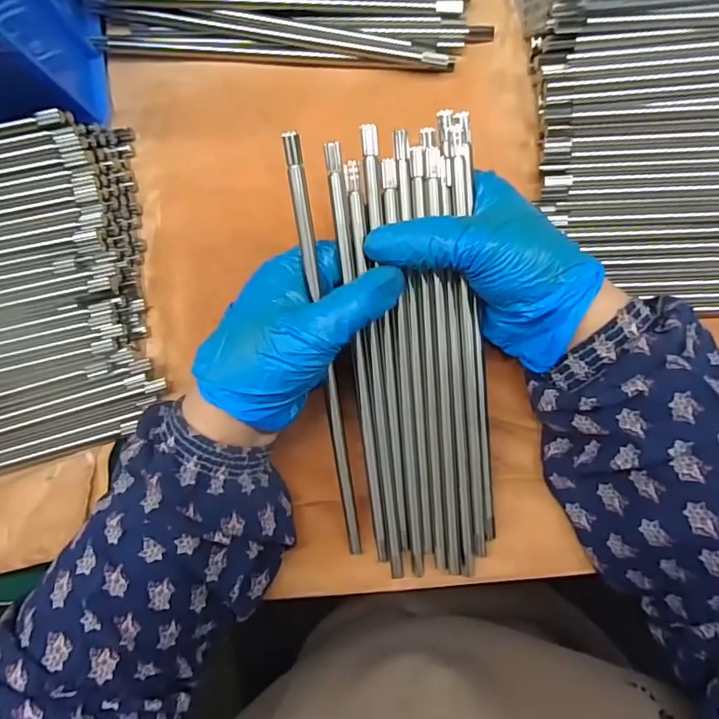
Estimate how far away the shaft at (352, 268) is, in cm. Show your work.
Endpoints: (331, 143), (384, 557)
Actual span ≈ 22.5 cm
Apparent span = √((384 − 331)² + (557 − 143)²) = 417 px
Focal length ≈ 500 px
Distance from the camera = focal length × actual span / apparent span = 500 × 22.5 / 417 = 27.0 cm
